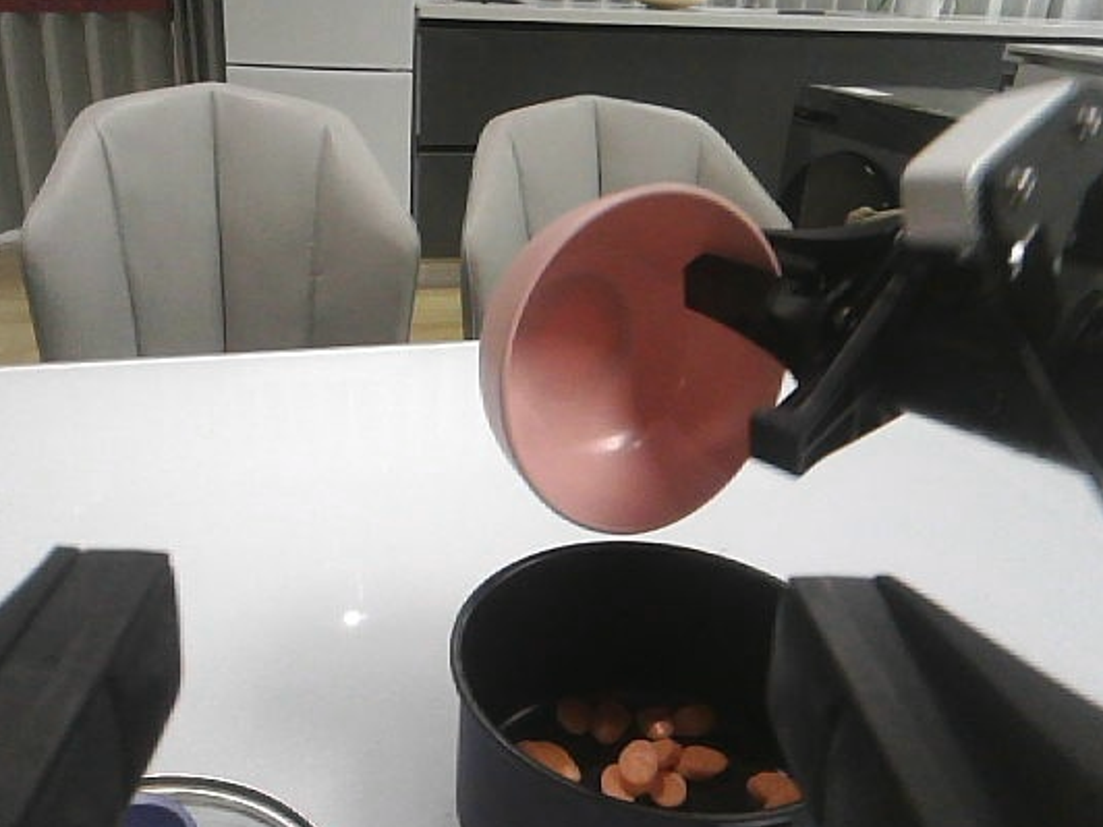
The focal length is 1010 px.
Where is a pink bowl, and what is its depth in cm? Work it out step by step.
Pixel: (625, 398)
Edges: (621, 193), (640, 530)
Size in the image = √((640 − 621)² + (530 − 193)²) = 338 px
Physical size ≈ 12.6 cm
Distance = focal length × physical size ÷ size in the image = 1010 × 12.6 ÷ 338 = 37.7 cm
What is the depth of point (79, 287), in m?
1.155
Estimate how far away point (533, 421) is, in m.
0.390
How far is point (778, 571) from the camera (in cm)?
62.3
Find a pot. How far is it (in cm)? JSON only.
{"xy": [652, 624], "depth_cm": 48.0}
